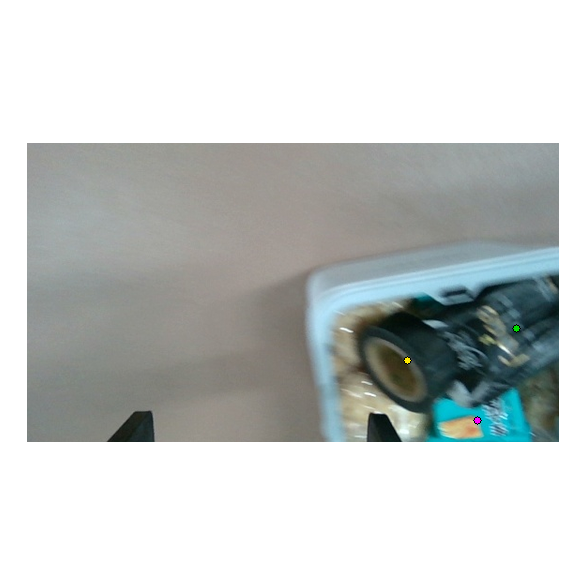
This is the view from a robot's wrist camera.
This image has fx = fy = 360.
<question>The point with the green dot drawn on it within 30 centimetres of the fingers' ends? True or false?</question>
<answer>True</answer>
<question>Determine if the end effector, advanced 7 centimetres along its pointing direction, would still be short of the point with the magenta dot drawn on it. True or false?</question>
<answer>False</answer>
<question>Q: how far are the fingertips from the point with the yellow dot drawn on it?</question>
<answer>9.0 centimetres</answer>
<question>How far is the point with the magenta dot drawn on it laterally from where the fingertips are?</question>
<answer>Right by 12.7 centimetres</answer>
